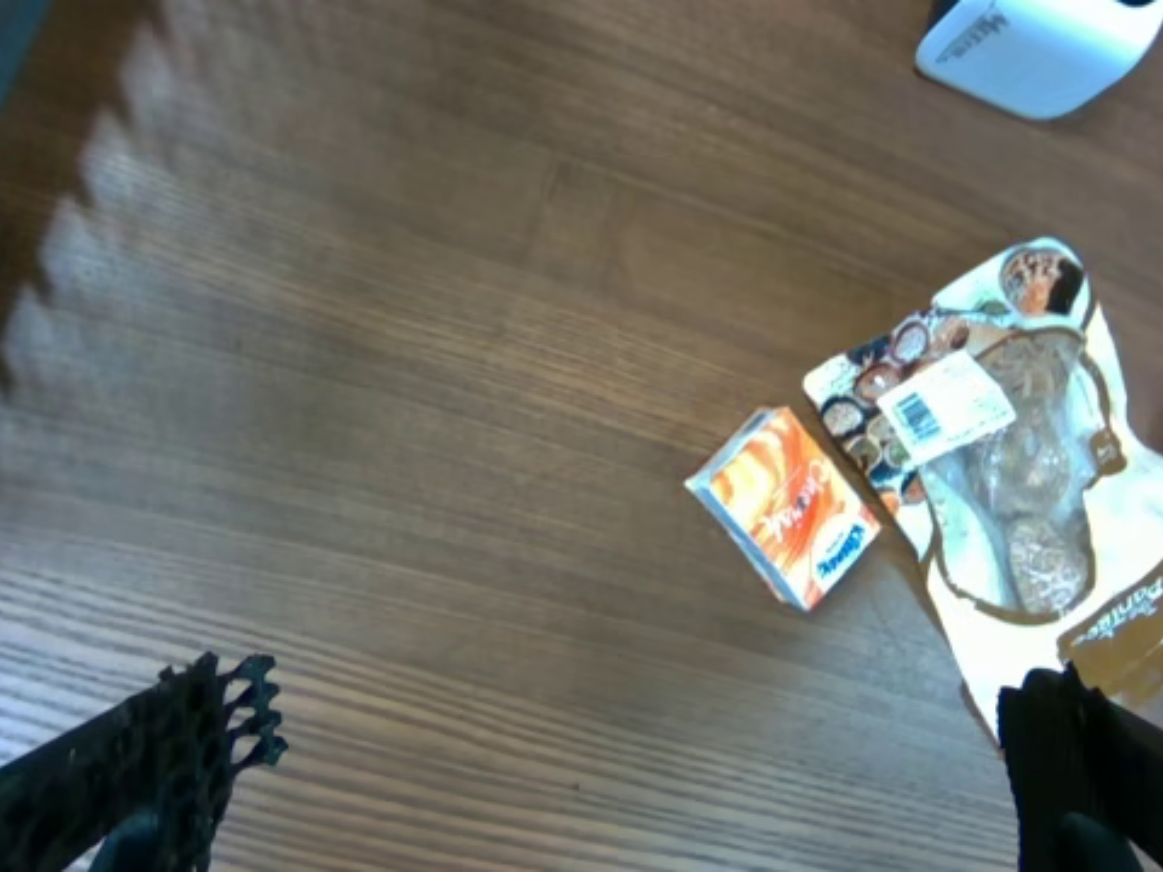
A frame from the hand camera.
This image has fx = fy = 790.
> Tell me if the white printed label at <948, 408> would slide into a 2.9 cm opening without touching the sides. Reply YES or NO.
NO.
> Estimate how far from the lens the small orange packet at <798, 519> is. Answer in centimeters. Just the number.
32.9
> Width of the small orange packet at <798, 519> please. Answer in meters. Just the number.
0.053
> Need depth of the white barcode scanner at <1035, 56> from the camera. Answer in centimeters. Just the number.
34.9
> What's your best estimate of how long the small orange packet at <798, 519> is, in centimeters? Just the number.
7.5
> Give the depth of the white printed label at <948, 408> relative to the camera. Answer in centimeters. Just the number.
35.2
